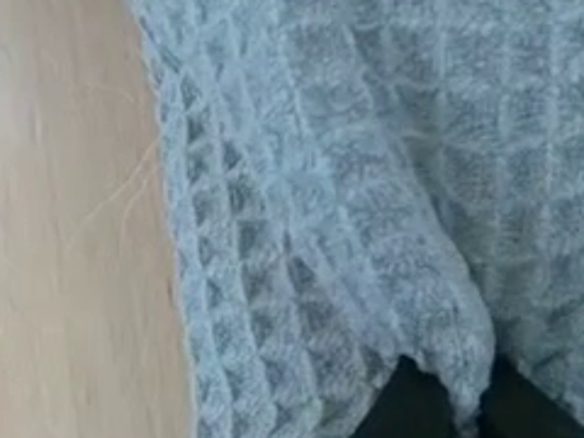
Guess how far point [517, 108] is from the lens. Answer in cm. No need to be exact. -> 11
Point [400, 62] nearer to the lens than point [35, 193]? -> Yes
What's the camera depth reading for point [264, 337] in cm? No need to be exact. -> 12
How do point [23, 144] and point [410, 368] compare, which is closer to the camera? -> point [410, 368]
